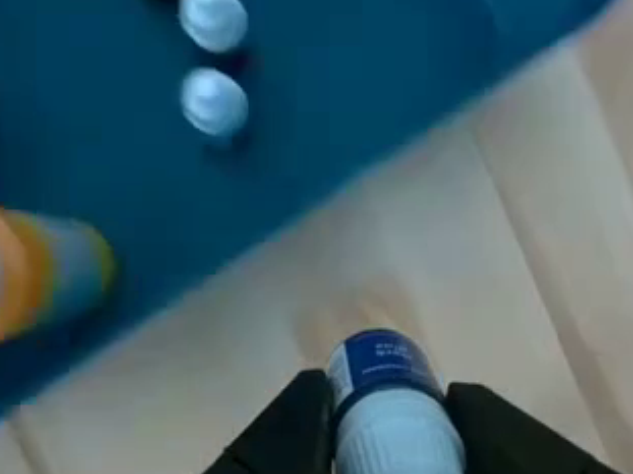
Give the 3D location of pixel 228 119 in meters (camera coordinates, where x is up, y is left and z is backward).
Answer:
(0.034, 0.025, -0.195)

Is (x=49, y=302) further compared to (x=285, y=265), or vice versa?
(x=285, y=265)

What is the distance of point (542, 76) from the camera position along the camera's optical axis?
0.237 meters

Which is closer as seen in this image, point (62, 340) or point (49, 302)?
point (49, 302)

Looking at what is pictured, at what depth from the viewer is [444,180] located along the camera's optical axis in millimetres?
235

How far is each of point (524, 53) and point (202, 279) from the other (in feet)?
0.439

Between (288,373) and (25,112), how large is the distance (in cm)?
12.8

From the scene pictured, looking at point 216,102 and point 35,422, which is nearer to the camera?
point 216,102

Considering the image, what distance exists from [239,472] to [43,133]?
0.195m

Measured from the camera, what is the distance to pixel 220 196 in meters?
0.233

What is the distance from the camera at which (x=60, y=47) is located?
234 millimetres

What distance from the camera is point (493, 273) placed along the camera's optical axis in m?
0.234

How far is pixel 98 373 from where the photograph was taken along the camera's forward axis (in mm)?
229

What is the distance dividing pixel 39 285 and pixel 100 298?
56mm

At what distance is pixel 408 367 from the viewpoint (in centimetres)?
9.7

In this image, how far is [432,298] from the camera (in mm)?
233

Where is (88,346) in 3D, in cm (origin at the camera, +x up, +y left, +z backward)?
(-3.8, 7.8, -22.7)

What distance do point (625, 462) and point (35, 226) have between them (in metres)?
0.213

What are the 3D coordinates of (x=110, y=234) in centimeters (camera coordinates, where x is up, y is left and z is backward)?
(0.0, 7.1, -23.1)

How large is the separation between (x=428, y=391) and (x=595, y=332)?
6.52 inches

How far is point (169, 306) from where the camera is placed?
23.0 cm
